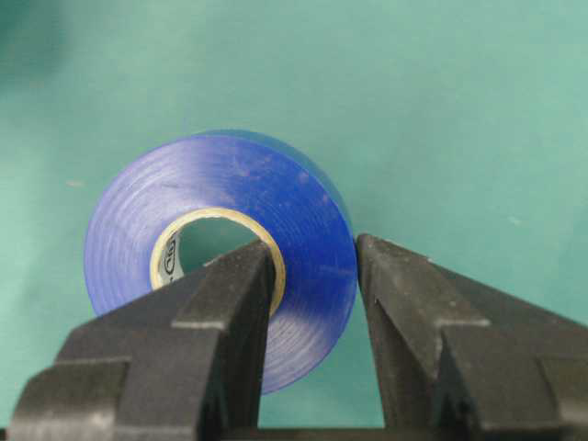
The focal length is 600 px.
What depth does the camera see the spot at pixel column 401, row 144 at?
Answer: Approx. 22.4 centimeters
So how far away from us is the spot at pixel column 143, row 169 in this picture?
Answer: Approx. 15.1 centimeters
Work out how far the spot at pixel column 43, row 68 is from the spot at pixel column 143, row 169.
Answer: Approx. 8.1 centimeters
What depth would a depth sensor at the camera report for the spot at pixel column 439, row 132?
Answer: Approx. 22.7 centimeters
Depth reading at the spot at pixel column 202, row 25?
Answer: Approx. 21.5 centimeters
